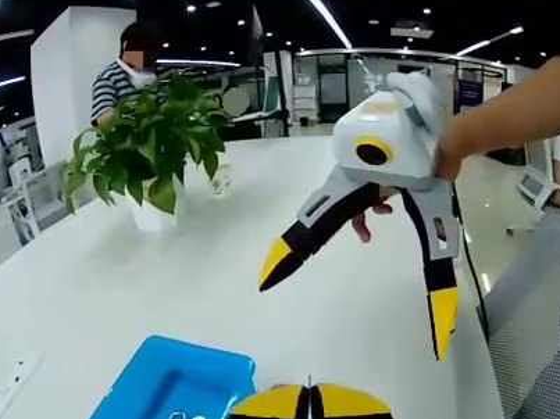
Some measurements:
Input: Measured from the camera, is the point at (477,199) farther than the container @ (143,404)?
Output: Yes
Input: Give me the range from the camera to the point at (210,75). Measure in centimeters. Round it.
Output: About 566 centimeters
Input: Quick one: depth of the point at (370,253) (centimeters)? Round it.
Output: About 46 centimeters
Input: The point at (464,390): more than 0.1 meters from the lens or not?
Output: Yes
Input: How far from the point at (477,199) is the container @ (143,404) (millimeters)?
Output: About 3228 millimeters
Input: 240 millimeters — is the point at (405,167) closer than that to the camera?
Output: Yes
